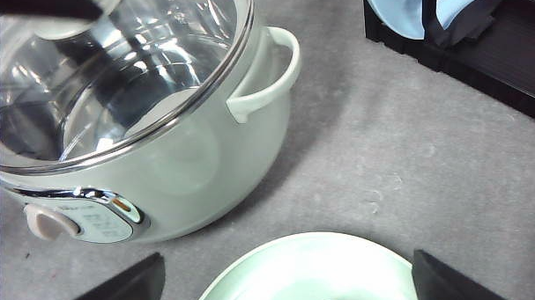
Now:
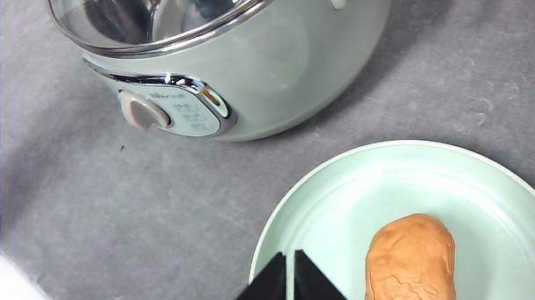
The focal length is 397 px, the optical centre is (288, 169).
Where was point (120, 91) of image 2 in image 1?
[26, 205]
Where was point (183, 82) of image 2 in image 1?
[93, 194]
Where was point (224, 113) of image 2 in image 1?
[136, 219]
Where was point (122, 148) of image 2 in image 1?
[28, 255]
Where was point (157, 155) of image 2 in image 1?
[66, 261]
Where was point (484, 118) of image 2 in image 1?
[376, 207]
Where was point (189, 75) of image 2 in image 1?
[99, 187]
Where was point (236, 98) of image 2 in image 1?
[149, 203]
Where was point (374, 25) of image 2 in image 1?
[276, 131]
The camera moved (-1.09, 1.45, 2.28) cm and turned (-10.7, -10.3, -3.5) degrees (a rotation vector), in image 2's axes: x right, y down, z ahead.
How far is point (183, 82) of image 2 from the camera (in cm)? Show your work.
Match in image 1: (93, 194)
Lens distortion: small
Without the rotation = (93, 194) rotated by (10.7, 10.3, 3.5) degrees = (175, 111)
Disparity in y = 111 − 82 = 29 px
Pixels from centre = 111 − 169 = -58 px
Depth = (focal length × move down − pixels from centre × move ahead) ÷ disparity = (397 × 1.45 − (-58) × 2.28) ÷ 29 = (575.65 − (-132.24)) ÷ 29 = 707.89 ÷ 29 = 24.4 cm
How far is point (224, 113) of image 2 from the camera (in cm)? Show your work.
Match in image 1: (136, 219)
Lens distortion: small
Without the rotation = (136, 219) rotated by (10.7, 10.3, 3.5) degrees = (214, 137)
Disparity in y = 137 − 113 = 24 px
Pixels from centre = 137 − 169 = -32 px
Depth = (focal length × move down − pixels from centre × move ahead) ÷ disparity = (397 × 1.45 − (-32) × 2.28) ÷ 24 = (575.65 − (-72.96)) ÷ 24 = 648.61 ÷ 24 = 27.0 cm
